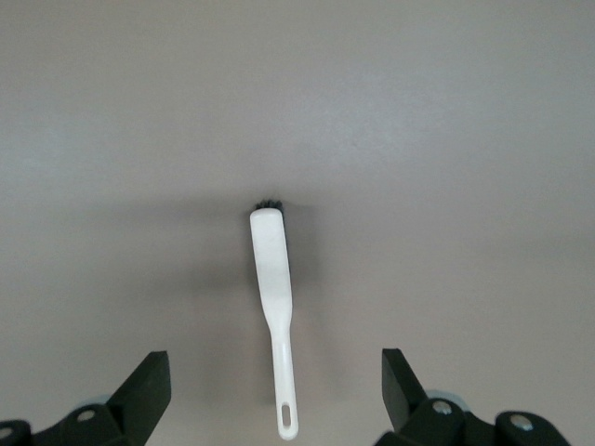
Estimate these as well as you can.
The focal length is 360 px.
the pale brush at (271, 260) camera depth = 44.4cm
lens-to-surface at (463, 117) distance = 44.1cm
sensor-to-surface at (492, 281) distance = 48.1cm
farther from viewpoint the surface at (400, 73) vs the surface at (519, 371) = the surface at (519, 371)
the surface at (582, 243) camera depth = 46.9cm
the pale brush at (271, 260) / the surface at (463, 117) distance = 29.5cm
